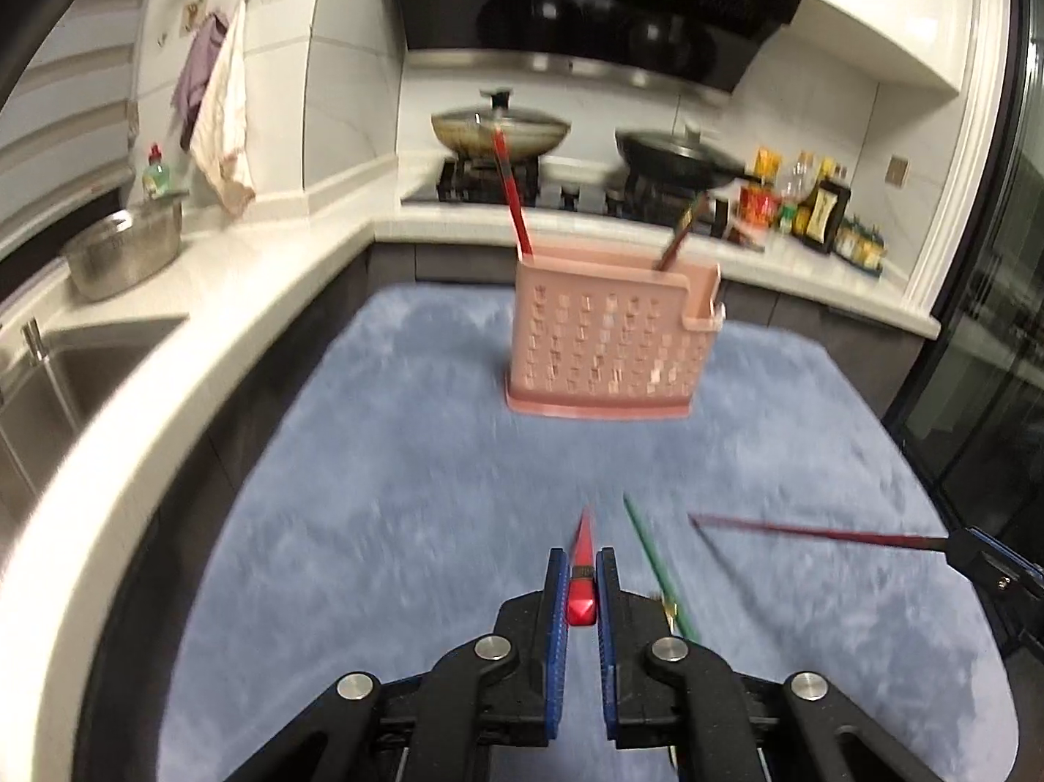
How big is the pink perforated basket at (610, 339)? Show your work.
True span ≈ 16.1 cm
Edge pixels: (609, 418), (624, 247)
Span in the image = √((624 - 609)² + (418 - 247)²) = 172 px
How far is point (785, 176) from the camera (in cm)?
113.3
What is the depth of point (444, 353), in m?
0.47
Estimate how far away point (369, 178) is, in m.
0.86
